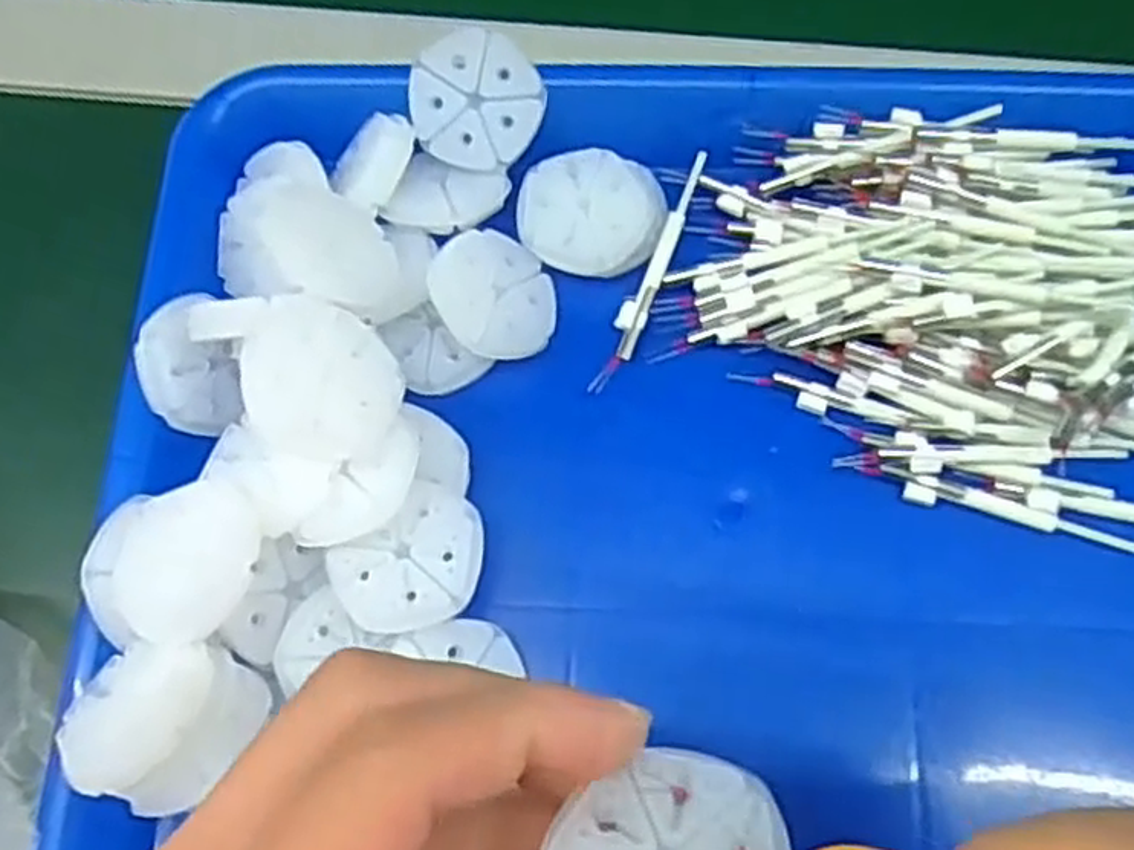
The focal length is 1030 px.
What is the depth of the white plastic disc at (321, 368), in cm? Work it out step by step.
Opposite edges: (240, 379), (404, 380)
Actual size ≈ 4.0 cm
Size in pixels = √((404 − 240)² + (380 − 379)²) = 164 px
Depth = focal length × actual size / size in pixels = 1030 × 4.0 / 164 = 25.1 cm
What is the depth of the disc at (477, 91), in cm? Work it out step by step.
Opposite edges: (477, 26), (477, 172)
Actual size ≈ 4.2 cm
Size in pixels = 172 − 26 = 146 px
Depth = focal length × actual size / size in pixels = 1030 × 4.2 / 146 = 29.6 cm
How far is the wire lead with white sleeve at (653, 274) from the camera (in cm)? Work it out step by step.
Opposite edges: (699, 151), (599, 391)
Actual size ≈ 7.6 cm
Size in pixels = √((699 − 599)² + (391 − 151)²) = 260 px
Depth = focal length × actual size / size in pixels = 1030 × 7.6 / 260 = 30.1 cm
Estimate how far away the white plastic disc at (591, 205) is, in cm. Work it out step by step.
Opposite edges: (515, 213), (667, 213)
Actual size ≈ 4.4 cm
Size in pixels = 667 − 515 = 152 px
Depth = focal length × actual size / size in pixels = 1030 × 4.4 / 152 = 29.8 cm
